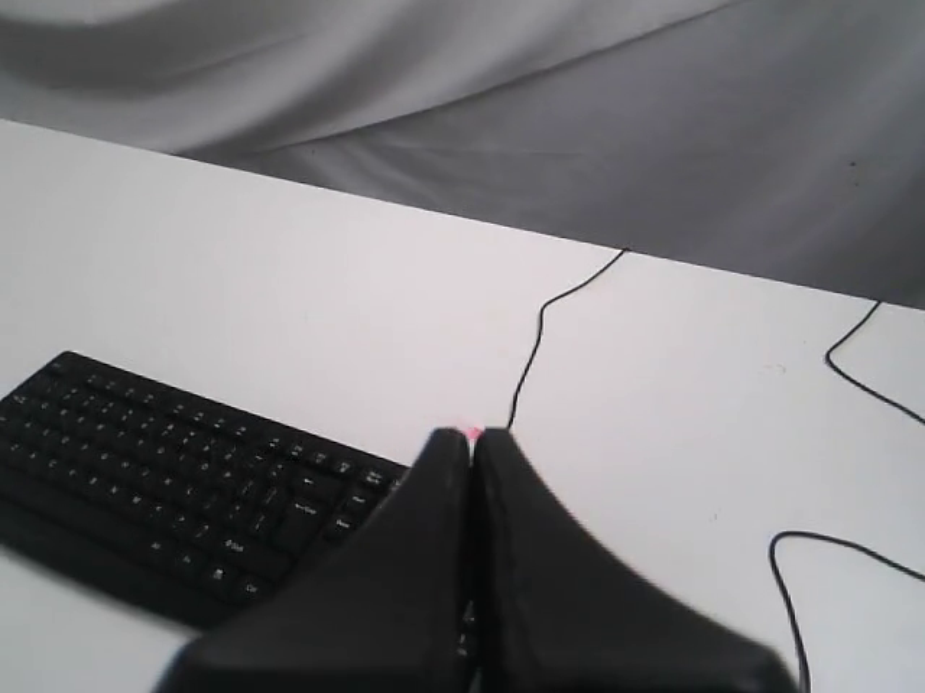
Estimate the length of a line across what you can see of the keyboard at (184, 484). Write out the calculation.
Real span ≈ 15.4 cm
Edges: (143, 606), (214, 401)
Span in pixels = √((214 − 143)² + (606 − 401)²) = 217 px
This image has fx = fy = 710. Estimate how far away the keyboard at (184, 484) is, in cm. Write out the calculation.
Depth = focal length × real span ÷ span in pixels = 710 × 15.4 ÷ 217 = 50.4 cm
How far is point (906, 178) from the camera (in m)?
1.078
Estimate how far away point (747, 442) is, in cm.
51.7
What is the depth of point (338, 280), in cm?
69.7
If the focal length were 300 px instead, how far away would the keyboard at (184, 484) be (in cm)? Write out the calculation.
Depth = focal length × real span ÷ span in pixels = 300 × 15.4 ÷ 217 = 21.3 cm
